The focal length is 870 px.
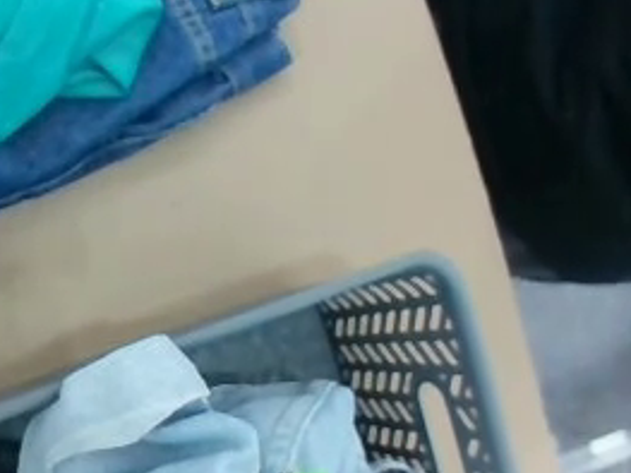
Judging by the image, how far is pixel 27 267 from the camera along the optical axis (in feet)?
1.401

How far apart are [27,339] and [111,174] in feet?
0.323

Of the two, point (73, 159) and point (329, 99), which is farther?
point (329, 99)

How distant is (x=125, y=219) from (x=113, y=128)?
0.186 feet

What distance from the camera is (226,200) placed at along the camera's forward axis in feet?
1.564

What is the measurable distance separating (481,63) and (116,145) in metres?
0.323

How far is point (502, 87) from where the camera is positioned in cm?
62.9

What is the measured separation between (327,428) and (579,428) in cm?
135.2

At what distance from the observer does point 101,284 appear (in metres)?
0.443

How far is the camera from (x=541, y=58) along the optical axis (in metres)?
0.593

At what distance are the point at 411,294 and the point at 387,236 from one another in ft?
0.391

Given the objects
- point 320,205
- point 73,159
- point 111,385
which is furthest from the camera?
point 320,205

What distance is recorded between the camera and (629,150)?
54.8cm

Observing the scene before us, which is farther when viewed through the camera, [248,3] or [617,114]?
[617,114]

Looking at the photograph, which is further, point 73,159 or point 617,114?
point 617,114

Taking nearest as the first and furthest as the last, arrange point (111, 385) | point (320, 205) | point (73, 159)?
1. point (111, 385)
2. point (73, 159)
3. point (320, 205)

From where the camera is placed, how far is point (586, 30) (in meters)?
0.548

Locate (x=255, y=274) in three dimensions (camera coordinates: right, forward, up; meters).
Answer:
(-0.033, 0.481, -0.021)

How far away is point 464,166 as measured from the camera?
1.800 feet

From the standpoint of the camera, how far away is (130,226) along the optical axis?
45.2cm

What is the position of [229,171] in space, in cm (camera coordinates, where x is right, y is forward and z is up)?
(-4.7, 47.9, 3.6)

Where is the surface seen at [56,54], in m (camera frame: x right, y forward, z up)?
(-0.117, 0.378, 0.085)
